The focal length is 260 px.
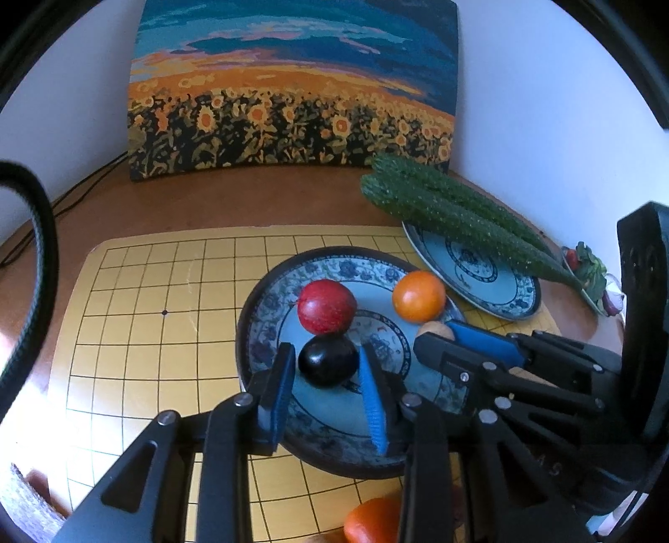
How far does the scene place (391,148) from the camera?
1.105 ft

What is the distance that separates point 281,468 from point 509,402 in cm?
10.5

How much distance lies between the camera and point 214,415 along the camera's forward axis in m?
0.066

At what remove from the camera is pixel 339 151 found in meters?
0.315

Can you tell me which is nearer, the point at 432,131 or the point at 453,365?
the point at 453,365

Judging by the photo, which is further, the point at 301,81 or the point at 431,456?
the point at 301,81

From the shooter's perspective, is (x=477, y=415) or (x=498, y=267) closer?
(x=477, y=415)

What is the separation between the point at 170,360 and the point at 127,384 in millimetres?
32

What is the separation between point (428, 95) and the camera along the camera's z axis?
0.991ft

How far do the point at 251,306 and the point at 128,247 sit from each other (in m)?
0.134

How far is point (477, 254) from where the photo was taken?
241 millimetres

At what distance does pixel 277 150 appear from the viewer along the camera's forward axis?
287 millimetres

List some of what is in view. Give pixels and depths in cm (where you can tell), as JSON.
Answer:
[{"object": "sunflower painting", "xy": [292, 92], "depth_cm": 25.0}, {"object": "brown kiwi-like fruit", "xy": [435, 330], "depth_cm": 13.5}, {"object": "blue-patterned plate", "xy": [267, 300], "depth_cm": 14.9}, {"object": "red fruit", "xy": [327, 306], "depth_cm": 12.8}, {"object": "black plum", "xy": [328, 361], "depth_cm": 11.5}, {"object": "orange-red fruit", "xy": [372, 522]}]

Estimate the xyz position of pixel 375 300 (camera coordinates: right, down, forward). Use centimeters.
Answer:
(3.6, 1.1, 17.4)

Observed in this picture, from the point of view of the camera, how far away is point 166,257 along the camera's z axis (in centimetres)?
16.8

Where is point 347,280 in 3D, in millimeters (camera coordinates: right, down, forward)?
(17, -3, 180)

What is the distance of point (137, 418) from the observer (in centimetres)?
9.6

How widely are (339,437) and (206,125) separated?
12.92 inches
